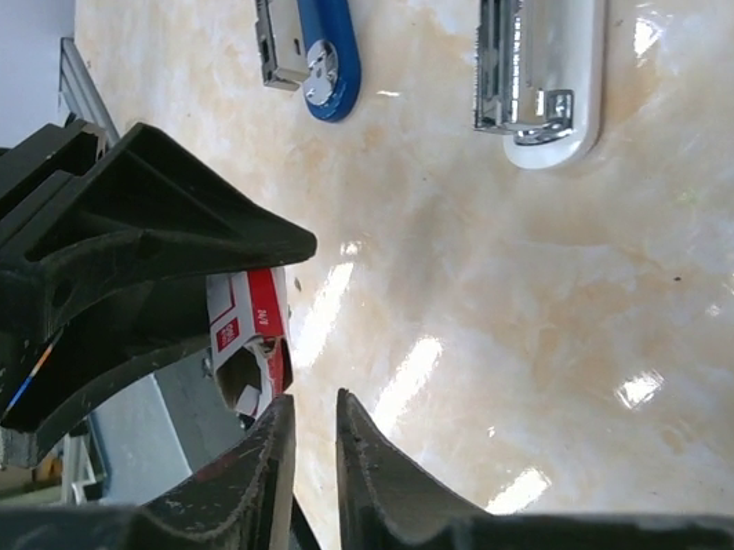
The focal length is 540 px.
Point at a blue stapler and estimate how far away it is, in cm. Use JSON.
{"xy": [304, 31], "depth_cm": 24.9}
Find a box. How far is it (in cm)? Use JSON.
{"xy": [249, 309], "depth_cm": 17.6}
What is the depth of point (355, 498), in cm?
8.4
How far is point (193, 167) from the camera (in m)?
0.20
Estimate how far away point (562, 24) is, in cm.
15.0
